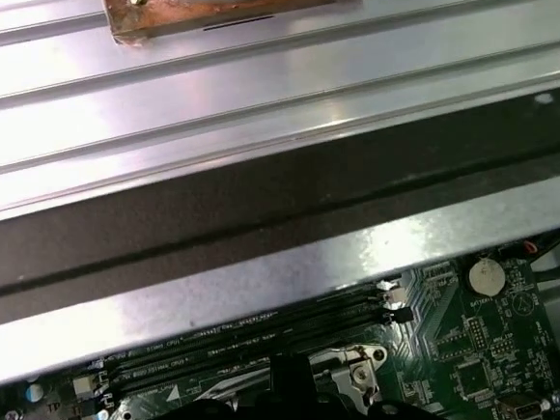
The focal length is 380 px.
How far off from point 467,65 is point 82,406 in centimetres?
28.3

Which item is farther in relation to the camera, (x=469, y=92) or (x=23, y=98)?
(x=469, y=92)

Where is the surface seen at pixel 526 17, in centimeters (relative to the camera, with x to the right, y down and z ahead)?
(16.0, -12.5, 25.5)

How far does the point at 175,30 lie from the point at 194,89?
0.04 metres

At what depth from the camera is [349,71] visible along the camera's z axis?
237 mm

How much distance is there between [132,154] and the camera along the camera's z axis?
216 mm

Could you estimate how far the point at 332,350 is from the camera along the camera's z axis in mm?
189

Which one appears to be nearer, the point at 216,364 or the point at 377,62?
the point at 216,364

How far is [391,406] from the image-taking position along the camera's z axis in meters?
0.11

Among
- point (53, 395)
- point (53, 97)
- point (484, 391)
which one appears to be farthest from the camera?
point (53, 97)

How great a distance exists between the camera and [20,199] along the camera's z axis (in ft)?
0.68

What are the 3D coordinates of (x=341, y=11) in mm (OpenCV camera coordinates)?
(38, -125, 244)

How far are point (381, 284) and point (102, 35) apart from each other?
214 millimetres

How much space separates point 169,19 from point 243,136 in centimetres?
8.1

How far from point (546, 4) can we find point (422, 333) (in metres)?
0.23

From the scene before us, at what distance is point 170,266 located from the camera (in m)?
0.05

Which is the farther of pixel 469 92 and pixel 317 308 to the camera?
pixel 469 92

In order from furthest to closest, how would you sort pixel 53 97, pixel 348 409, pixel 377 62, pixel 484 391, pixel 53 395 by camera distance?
pixel 377 62 > pixel 53 97 > pixel 484 391 > pixel 53 395 > pixel 348 409

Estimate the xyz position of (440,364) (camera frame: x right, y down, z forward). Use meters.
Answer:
(0.083, 0.080, 0.196)

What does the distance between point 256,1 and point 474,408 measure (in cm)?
25.7

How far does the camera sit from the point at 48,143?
0.696ft

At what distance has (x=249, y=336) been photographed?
0.19m

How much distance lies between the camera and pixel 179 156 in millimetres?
219
